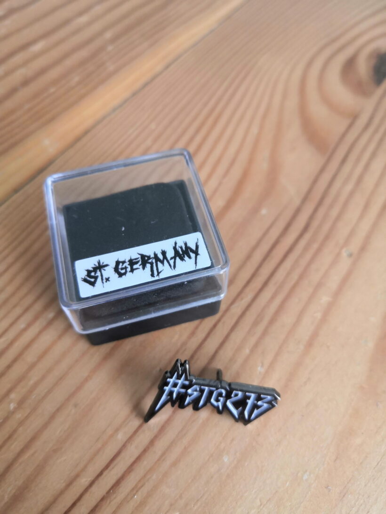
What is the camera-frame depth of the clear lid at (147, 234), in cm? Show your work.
Edge pixels: (117, 161), (153, 331)
Actual span across the line of sight ≈ 4.6 cm
Apparent span = √((153 - 117)² + (331 - 161)²) = 174 px
Focal length ≈ 400 px
Depth = focal length · actual span / apparent span = 400 · 4.6 / 174 = 10.6 cm
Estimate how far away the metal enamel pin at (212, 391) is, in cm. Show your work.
Edge pixels: (157, 391), (280, 394)
Actual span across the line of sight ≈ 3.2 cm
Apparent span = √((280 - 157)² + (394 - 391)²) = 123 px
Depth = focal length · actual span / apparent span = 400 · 3.2 / 123 = 10.4 cm
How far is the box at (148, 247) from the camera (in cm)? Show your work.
Edge pixels: (118, 160), (154, 331)
Actual span across the line of sight ≈ 4.7 cm
Apparent span = √((154 - 118)² + (331 - 160)²) = 175 px
Depth = focal length · actual span / apparent span = 400 · 4.7 / 175 = 10.7 cm
